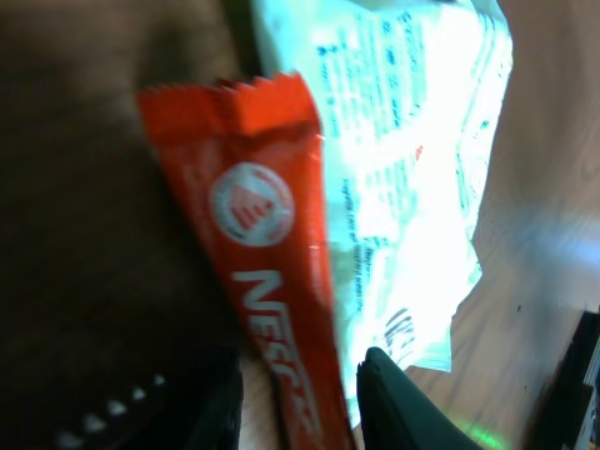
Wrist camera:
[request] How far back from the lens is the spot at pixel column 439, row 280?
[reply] 124 mm
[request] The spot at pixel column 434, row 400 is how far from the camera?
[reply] 189 mm
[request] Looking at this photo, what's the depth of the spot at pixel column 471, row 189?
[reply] 123 mm
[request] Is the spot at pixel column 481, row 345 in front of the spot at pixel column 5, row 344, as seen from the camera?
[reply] no
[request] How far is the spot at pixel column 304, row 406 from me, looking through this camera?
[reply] 95 mm
